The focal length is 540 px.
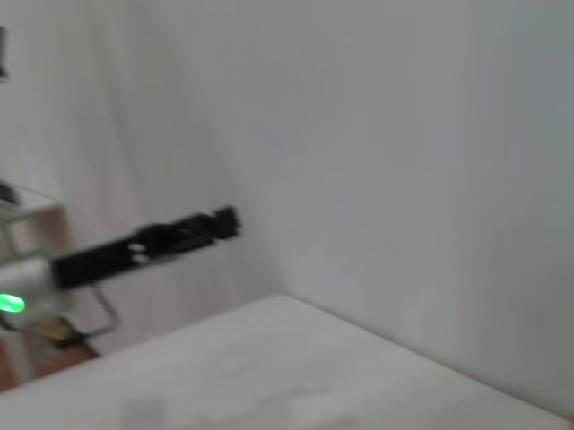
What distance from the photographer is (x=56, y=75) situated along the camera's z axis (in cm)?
146.2

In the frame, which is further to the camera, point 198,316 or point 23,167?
point 23,167

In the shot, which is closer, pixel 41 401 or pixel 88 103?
pixel 41 401

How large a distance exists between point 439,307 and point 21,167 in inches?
71.93

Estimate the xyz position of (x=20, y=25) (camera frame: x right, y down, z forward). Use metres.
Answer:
(-0.783, -0.549, 1.571)

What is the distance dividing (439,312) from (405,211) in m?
0.126

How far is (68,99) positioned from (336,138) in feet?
3.314

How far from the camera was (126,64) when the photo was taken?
111.8cm

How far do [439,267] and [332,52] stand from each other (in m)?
0.287

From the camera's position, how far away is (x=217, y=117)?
2.988 feet

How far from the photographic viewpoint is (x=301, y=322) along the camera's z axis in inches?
32.11

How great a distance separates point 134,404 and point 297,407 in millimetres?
206

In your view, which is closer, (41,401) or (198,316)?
(41,401)

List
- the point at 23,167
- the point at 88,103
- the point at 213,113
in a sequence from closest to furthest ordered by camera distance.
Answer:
1. the point at 213,113
2. the point at 88,103
3. the point at 23,167

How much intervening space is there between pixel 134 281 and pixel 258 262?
2.123ft

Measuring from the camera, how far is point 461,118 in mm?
549

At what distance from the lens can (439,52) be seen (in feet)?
1.795

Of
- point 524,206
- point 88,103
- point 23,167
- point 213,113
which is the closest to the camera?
point 524,206

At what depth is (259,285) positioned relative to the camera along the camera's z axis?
3.159 ft

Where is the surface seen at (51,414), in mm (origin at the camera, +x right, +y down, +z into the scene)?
(-297, 244, 674)

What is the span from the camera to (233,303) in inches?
41.74

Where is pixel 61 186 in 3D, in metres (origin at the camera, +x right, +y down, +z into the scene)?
(-0.730, -0.094, 1.727)

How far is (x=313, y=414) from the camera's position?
600mm
